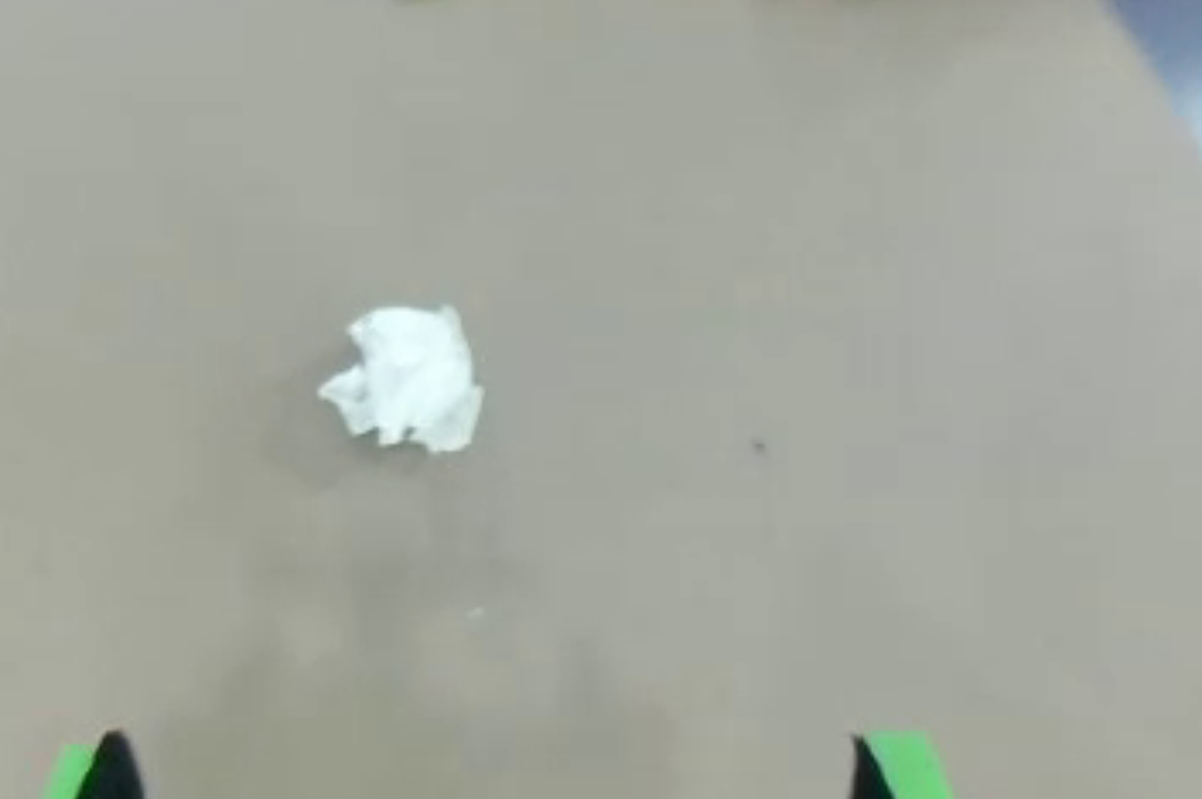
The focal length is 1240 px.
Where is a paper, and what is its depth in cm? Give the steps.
Location: (414, 387)
Edge pixels: (329, 380), (472, 380)
Apparent size = 472 - 329 = 143 px
Physical size ≈ 4.7 cm
Depth = focal length · physical size / apparent size = 1240 · 4.7 / 143 = 40.8 cm
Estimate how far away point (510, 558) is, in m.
0.40
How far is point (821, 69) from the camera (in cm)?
45.3
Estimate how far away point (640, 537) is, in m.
0.41
